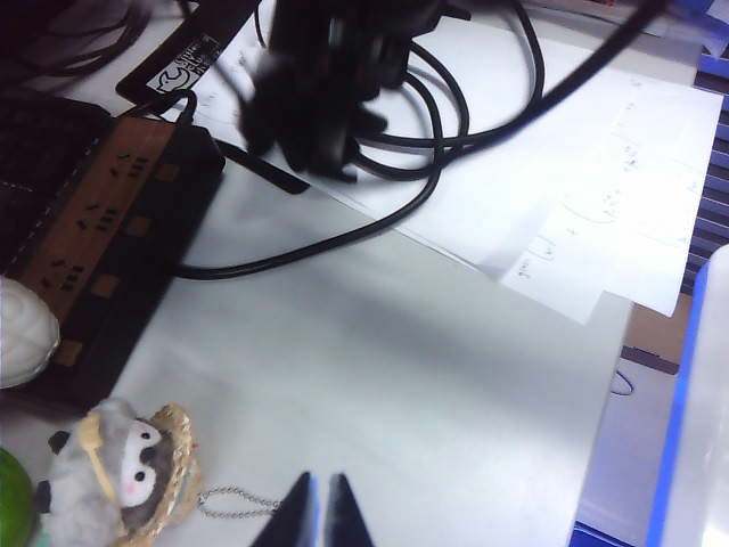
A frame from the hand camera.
the power strip @ [92, 228] camera depth (millimetres)	322
camera depth of the point at [67, 255] (millimetres)	314
the point at [281, 62] camera distance (millimetres)	220
